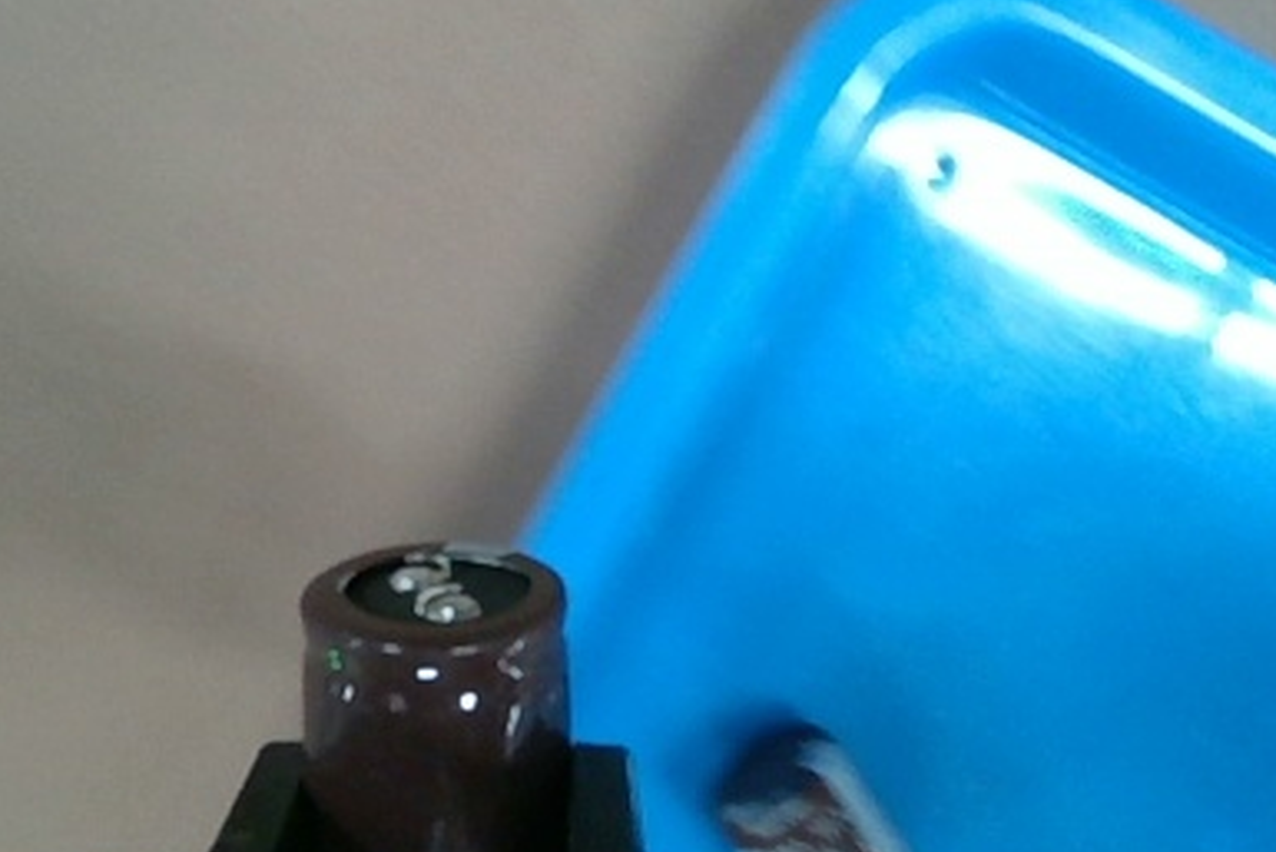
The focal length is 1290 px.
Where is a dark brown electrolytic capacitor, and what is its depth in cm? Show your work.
Pixel: (432, 644)
Endpoints: (324, 839), (566, 834)
Apparent size = √((566 - 324)² + (839 - 834)²) = 242 px
Physical size ≈ 2.7 cm
Distance = focal length × physical size / apparent size = 1290 × 2.7 / 242 = 14.4 cm
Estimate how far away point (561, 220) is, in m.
0.25
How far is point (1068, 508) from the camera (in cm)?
25.7
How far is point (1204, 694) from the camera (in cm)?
26.4
